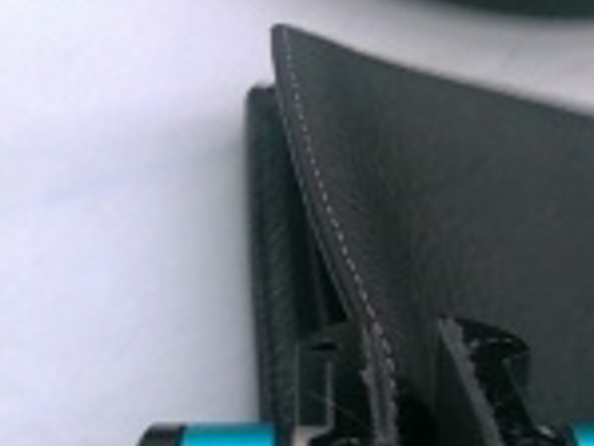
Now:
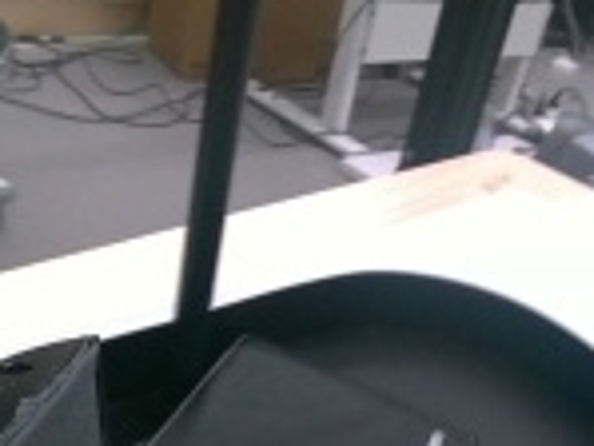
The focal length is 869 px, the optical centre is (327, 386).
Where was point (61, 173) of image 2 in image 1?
out of view
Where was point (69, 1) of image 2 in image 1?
out of view
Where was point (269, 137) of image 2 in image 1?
out of view
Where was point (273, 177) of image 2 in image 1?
out of view
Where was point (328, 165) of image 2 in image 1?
out of view
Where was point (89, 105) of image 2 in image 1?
out of view
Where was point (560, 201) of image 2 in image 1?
out of view
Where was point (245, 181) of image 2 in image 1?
out of view
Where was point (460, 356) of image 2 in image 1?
out of view
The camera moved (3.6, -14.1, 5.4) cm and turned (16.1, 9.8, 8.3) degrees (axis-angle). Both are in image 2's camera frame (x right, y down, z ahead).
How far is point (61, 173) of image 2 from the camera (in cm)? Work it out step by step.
Same point in image 1: out of view, so can't triangulate
Depth by eye ≈ 183.1 cm
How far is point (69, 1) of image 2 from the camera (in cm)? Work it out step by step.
Same point in image 1: out of view, so can't triangulate
Depth by eye ≈ 247.5 cm
